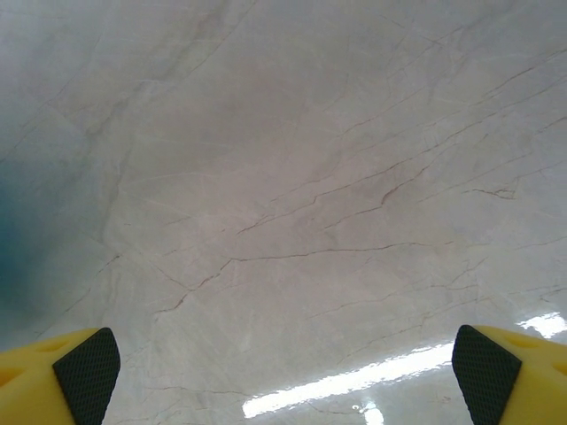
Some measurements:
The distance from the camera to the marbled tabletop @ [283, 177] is 19.1 centimetres.
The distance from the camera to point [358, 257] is 18.2 centimetres.
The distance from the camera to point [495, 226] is 16.2 centimetres.
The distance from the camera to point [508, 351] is 7.3 centimetres.
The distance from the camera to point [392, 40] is 16.9 centimetres.
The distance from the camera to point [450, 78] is 16.3 centimetres.
